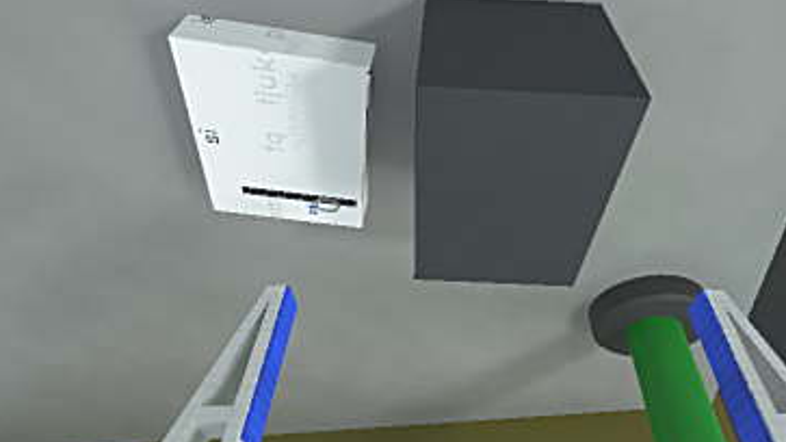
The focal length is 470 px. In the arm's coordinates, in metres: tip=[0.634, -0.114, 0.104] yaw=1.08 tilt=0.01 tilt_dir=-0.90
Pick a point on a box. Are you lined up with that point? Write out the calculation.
Box: at (518, 137)
Spot straight below the gripper: (481, 116)
Offset right in the picture ≈ 0.014 m
Offset up in the picture ≈ -0.009 m
Picture right, in the arm's axes = (cos(yaw), sin(yaw)) = (cos(1.08), sin(1.08)) = (0.471, 0.882)
Picture up, in the arm's axes = (-sin(yaw), cos(yaw)) = (-0.882, 0.471)
Move = offset right · picture right + offset up · picture up = 0.014 · (0.471, 0.882) + (-0.009) · (-0.882, 0.471) = (0.015, 0.008) m
Target = tip + move = (0.634, -0.114) + (0.015, 0.008) = (0.649, -0.106) m
Length of the move = √(0.015² + 0.008²) = 0.017 m
Lined up (within 0.02 m)? 0.017 < 0.02, so yes
